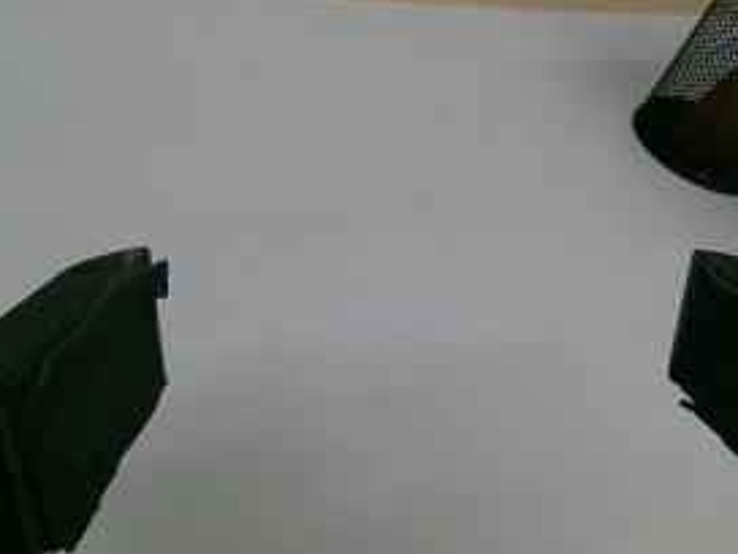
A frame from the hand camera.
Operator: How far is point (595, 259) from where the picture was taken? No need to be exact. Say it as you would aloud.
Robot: Twenty-six centimetres
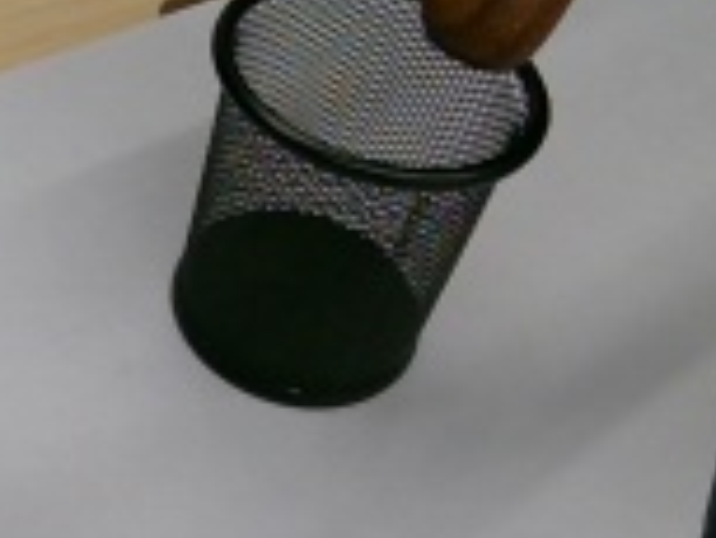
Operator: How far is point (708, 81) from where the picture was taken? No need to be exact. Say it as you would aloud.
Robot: Fifty-two centimetres
